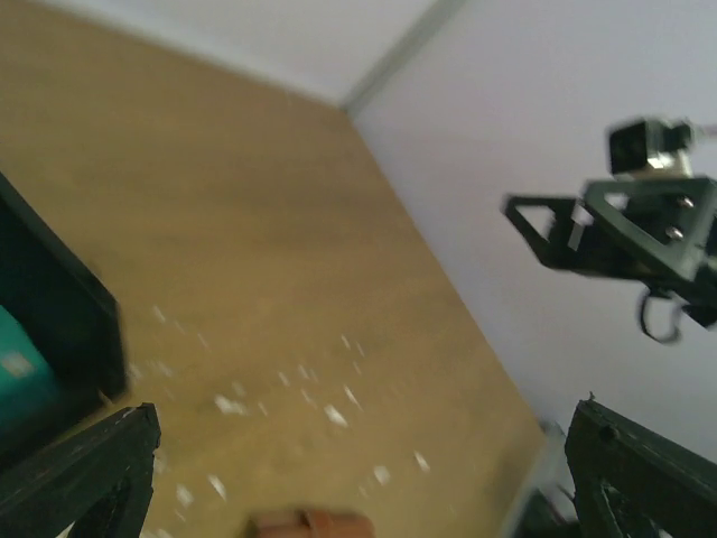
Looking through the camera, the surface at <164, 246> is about 37.8 cm away.
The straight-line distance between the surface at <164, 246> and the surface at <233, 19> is 39.1 cm.
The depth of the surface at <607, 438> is 7.9 cm.
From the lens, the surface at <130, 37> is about 50.0 cm away.
